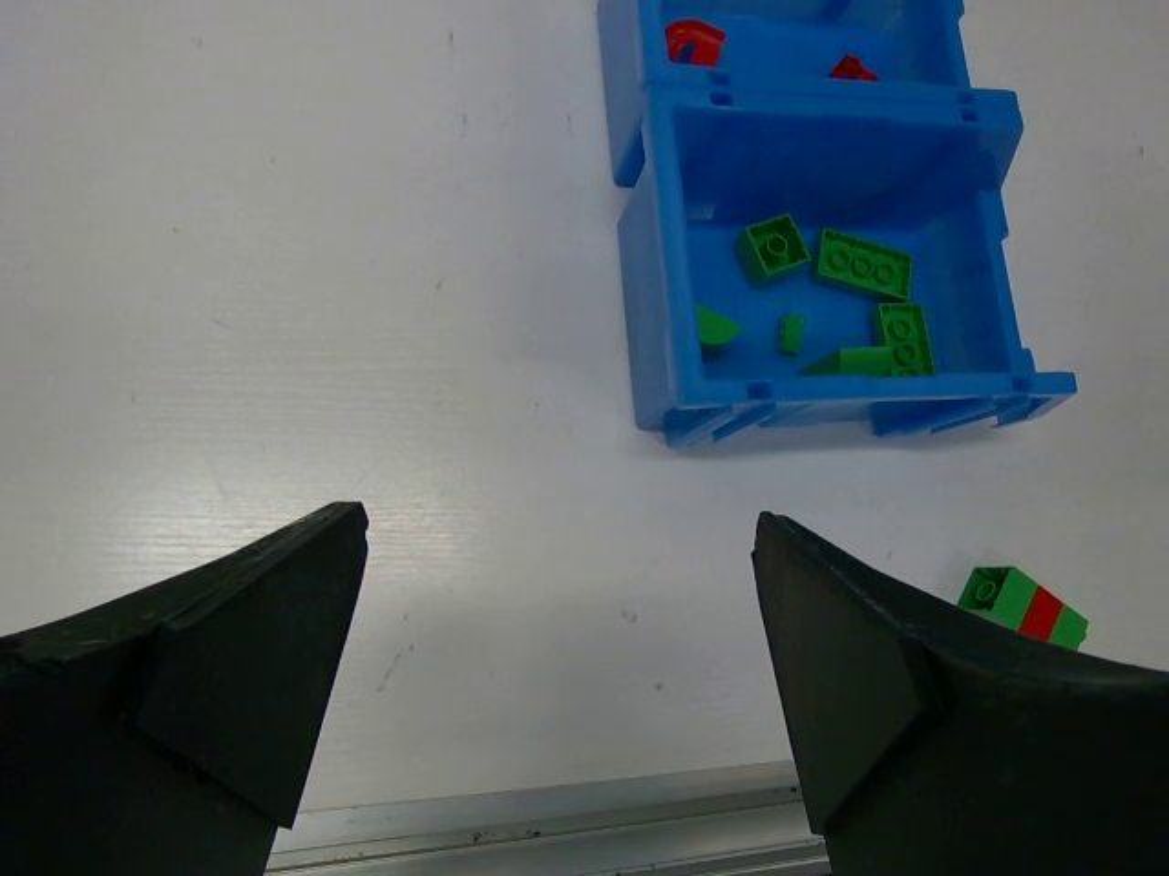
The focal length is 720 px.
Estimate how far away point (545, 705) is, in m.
0.371
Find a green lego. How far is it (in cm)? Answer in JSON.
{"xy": [853, 263], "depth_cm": 44.4}
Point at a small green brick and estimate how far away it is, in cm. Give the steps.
Position in the image: (853, 360)
Endpoints: (817, 362), (892, 362)
Apparent size = 892 - 817 = 75 px
Actual size ≈ 4.0 cm
Depth = focal length · actual size / apparent size = 720 · 4.0 / 75 = 38.4 cm
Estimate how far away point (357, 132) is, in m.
0.409
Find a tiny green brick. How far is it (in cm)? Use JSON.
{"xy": [793, 323], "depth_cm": 42.8}
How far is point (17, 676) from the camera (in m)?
0.060
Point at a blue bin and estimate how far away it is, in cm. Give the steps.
Position in the image: (903, 174)
Endpoints: (621, 267), (1002, 249)
Apparent size = √((1002 - 621)² + (267 - 249)²) = 381 px
Actual size ≈ 22.5 cm
Depth = focal length · actual size / apparent size = 720 · 22.5 / 381 = 42.5 cm
